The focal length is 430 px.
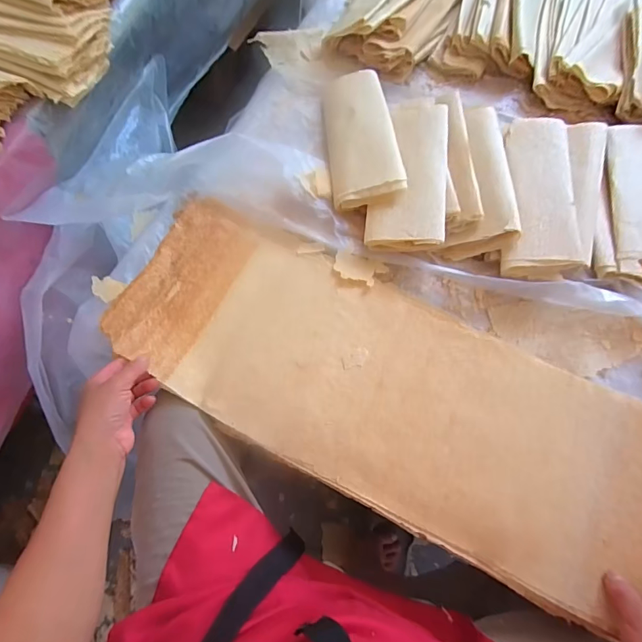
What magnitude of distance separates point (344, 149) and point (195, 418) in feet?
1.55

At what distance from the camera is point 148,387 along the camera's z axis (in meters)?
0.52

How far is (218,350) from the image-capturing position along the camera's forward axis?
0.56 m

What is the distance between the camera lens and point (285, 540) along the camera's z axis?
57.8 cm

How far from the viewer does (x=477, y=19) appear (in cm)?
84.5

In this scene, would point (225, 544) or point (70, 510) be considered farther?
point (225, 544)

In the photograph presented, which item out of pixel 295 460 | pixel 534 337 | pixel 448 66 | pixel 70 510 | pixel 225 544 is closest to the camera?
pixel 70 510

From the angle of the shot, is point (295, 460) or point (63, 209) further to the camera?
point (63, 209)

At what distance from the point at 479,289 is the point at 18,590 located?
0.64 m

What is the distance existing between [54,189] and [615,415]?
83.0cm

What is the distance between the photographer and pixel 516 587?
483 mm

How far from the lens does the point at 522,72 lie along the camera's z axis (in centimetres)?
84.5

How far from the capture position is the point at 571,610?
1.520ft

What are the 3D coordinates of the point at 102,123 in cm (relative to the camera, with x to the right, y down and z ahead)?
(-36.9, -32.5, 71.7)

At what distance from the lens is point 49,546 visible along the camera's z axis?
0.34 m

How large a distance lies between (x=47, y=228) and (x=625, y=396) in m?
0.83

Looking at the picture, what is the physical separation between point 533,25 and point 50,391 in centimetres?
104.0

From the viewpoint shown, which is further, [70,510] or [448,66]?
[448,66]

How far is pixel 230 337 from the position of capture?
0.57 meters

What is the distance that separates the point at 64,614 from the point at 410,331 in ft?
1.61

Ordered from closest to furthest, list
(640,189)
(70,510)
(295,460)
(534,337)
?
(70,510) < (295,460) < (534,337) < (640,189)

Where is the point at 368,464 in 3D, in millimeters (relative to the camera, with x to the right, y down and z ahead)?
(55, 178, 517)

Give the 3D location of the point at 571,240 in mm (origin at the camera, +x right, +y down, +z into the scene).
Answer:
(330, -101, 628)
